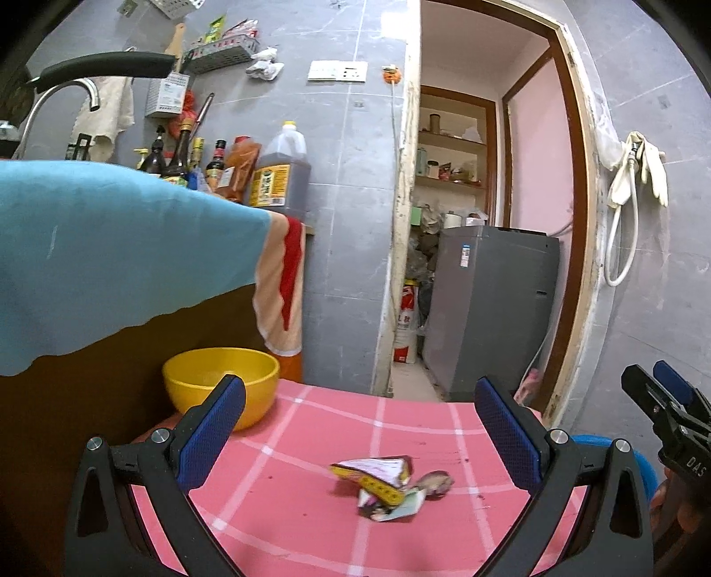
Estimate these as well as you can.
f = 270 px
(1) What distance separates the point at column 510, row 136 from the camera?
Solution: 150.9 cm
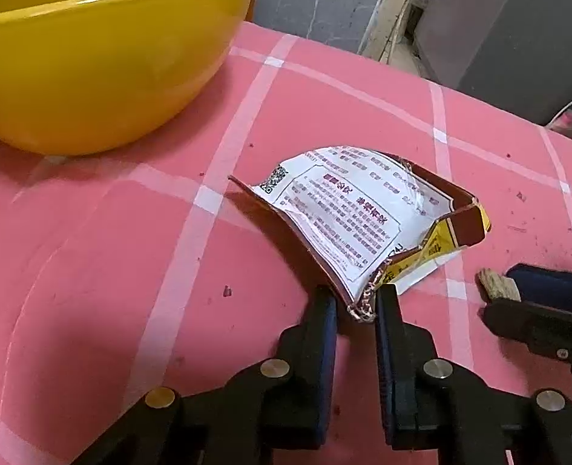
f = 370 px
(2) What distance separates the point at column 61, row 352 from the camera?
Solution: 8.7 cm
